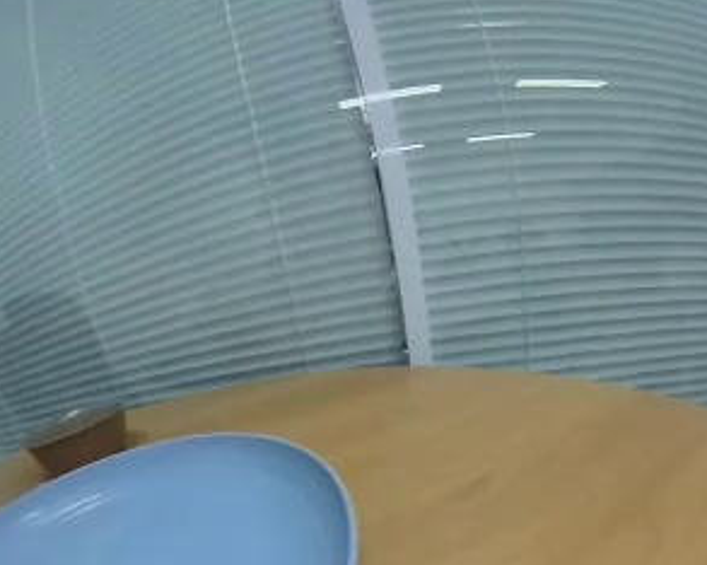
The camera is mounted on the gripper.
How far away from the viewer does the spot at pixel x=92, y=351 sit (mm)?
~589 mm
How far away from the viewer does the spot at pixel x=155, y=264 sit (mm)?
~568 mm
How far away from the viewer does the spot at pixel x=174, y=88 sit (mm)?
~546 mm
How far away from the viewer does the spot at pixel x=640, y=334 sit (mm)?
~498 mm
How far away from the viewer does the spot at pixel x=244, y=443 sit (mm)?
~179 mm
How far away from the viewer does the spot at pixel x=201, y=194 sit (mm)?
~554 mm
